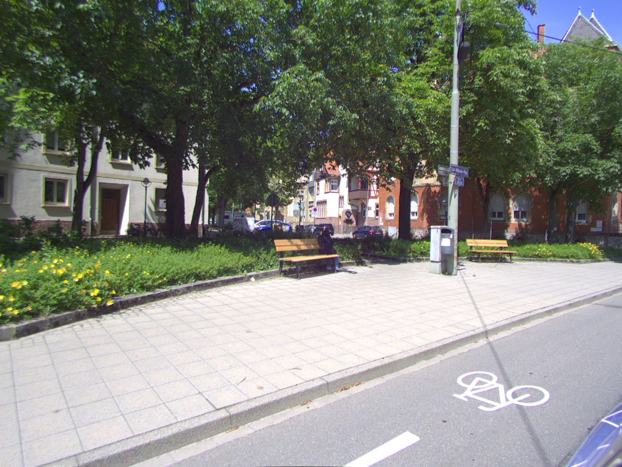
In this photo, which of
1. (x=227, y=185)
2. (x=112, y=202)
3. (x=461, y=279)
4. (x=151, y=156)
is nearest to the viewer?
(x=461, y=279)

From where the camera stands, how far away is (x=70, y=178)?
23.4 meters

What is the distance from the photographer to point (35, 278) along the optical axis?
463 centimetres

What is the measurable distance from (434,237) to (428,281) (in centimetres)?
225

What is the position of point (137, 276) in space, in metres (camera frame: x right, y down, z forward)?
(-2.73, 0.65, 6.01)

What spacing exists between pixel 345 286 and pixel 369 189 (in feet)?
158

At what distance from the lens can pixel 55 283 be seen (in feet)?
15.7

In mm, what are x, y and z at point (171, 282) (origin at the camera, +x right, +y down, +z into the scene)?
(-2411, 808, 6617)

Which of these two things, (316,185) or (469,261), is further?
(316,185)

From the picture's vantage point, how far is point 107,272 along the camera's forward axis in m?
5.35

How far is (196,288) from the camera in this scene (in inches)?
267

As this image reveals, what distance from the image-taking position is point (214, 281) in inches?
283

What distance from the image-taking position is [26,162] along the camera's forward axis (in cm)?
2159

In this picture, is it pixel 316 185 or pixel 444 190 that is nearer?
pixel 444 190

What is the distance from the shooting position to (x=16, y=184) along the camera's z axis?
69.6 ft

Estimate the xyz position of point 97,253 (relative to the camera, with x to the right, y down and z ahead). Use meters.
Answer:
(-4.06, 0.36, 7.26)

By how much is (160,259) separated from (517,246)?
49.6ft

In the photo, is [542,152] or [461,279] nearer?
[461,279]

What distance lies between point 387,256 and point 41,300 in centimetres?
1149

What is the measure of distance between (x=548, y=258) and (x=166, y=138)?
51.3ft

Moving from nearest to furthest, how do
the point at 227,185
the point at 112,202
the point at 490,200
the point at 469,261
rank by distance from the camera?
the point at 469,261 < the point at 112,202 < the point at 227,185 < the point at 490,200

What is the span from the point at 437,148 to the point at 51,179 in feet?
71.9

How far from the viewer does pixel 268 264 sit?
909cm
